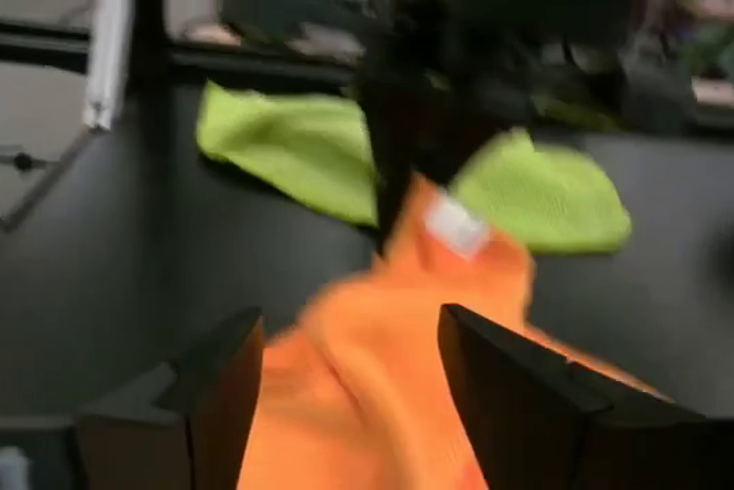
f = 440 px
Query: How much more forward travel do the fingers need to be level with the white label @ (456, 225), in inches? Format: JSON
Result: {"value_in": 2.4}
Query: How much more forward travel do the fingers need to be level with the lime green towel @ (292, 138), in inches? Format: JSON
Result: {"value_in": 9.2}
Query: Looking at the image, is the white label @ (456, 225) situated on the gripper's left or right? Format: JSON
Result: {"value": "right"}
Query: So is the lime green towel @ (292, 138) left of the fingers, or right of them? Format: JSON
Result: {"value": "left"}
